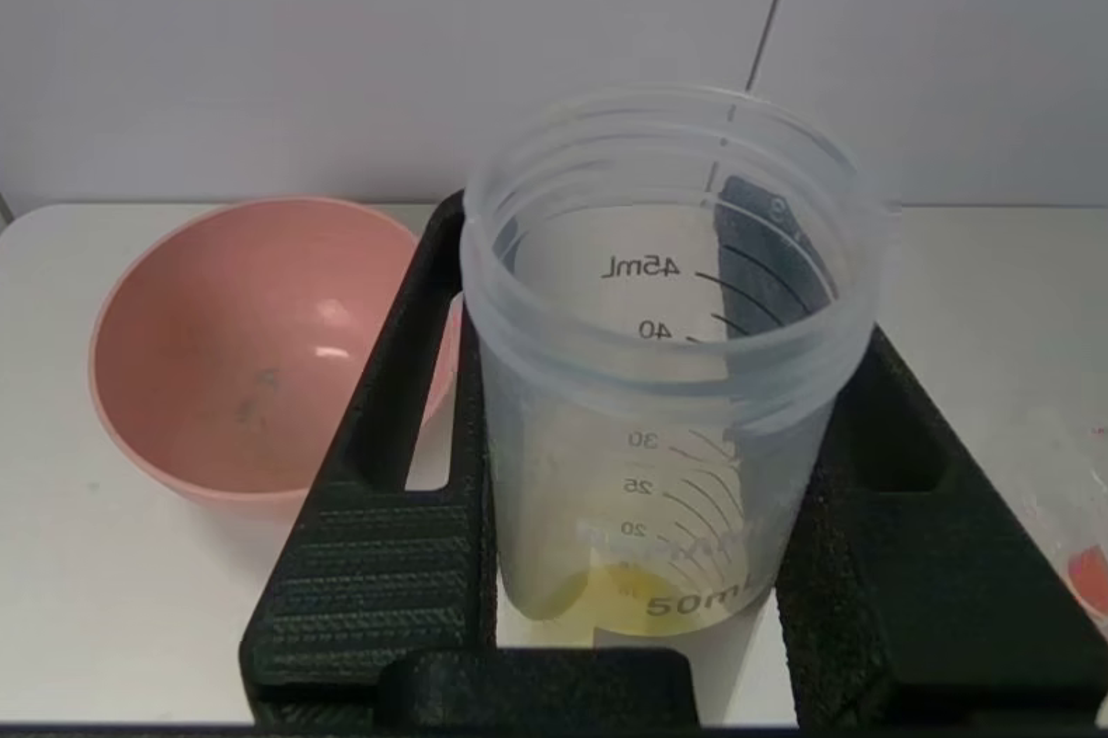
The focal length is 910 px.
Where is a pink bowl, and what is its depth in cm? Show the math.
Position in the image: (246, 309)
Opposite edges: (168, 485), (294, 197)
Apparent span = √((294 - 168)² + (485 - 197)²) = 314 px
Physical span ≈ 13.7 cm
Distance = focal length × physical span / apparent span = 910 × 13.7 / 314 = 39.7 cm
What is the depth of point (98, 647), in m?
0.371
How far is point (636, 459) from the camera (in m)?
0.077
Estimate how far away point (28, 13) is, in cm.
40.2
